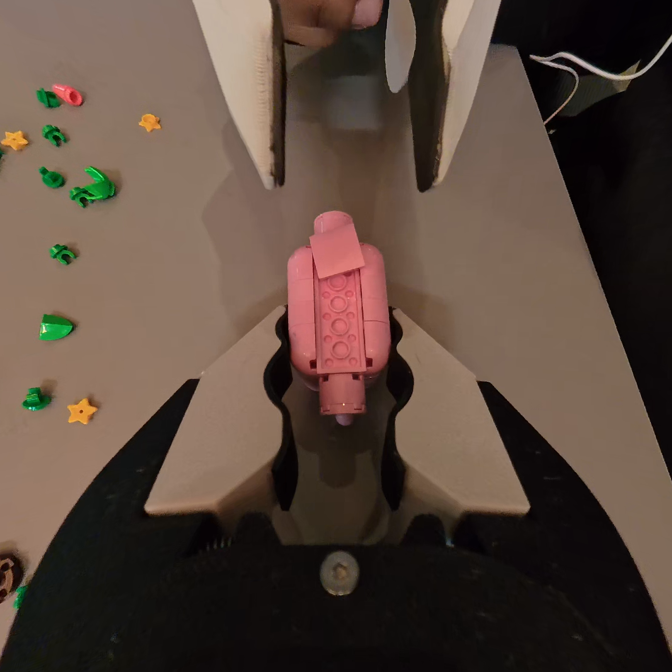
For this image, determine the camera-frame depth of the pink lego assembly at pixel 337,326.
approximately 0.110 m
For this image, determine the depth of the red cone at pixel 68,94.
approximately 0.172 m
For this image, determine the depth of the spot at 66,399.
approximately 0.138 m
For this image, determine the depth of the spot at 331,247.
approximately 0.114 m
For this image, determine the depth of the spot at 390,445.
approximately 0.084 m
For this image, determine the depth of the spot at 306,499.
approximately 0.138 m
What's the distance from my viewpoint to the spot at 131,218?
approximately 0.164 m
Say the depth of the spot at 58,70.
approximately 0.182 m
